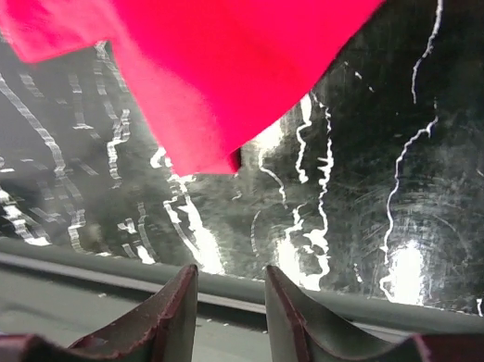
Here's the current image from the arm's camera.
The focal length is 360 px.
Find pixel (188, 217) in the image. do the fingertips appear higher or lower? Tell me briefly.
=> The fingertips are lower in the image.
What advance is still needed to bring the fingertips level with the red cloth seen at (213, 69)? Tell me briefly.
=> Around 38 mm forward.
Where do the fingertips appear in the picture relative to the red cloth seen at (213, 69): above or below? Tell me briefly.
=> In the picture, the fingertips are below the red cloth seen at (213, 69).
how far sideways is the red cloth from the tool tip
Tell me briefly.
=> Estimate: 5 mm to the left.
